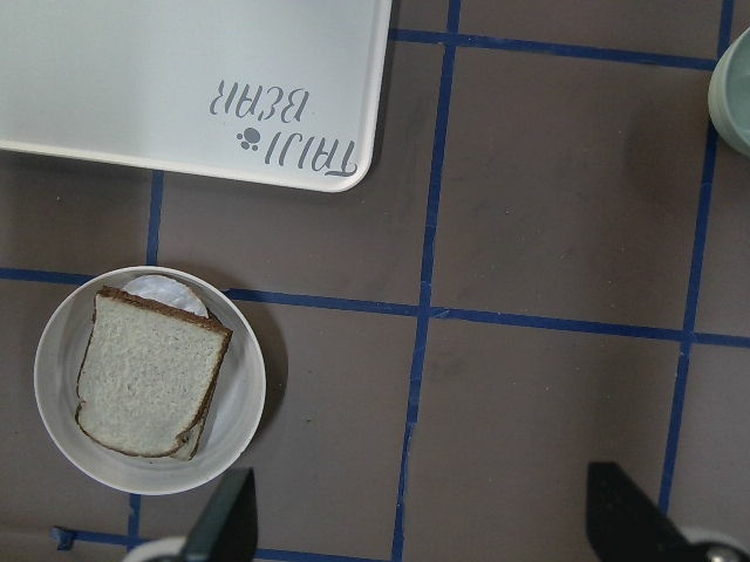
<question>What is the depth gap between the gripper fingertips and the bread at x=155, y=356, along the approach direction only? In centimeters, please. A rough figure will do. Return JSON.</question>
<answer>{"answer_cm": 28}</answer>
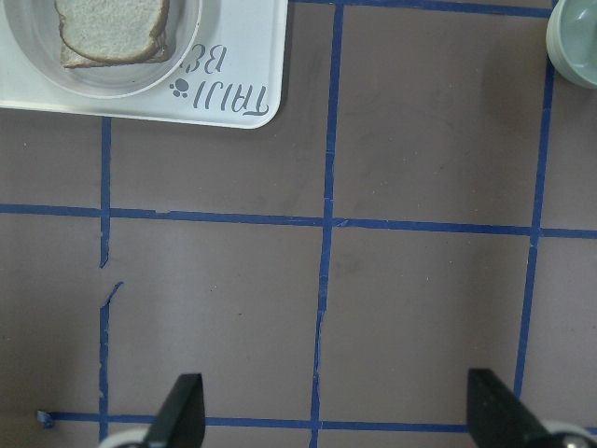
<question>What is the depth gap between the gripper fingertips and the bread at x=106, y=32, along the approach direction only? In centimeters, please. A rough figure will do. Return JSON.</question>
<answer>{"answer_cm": 28}</answer>
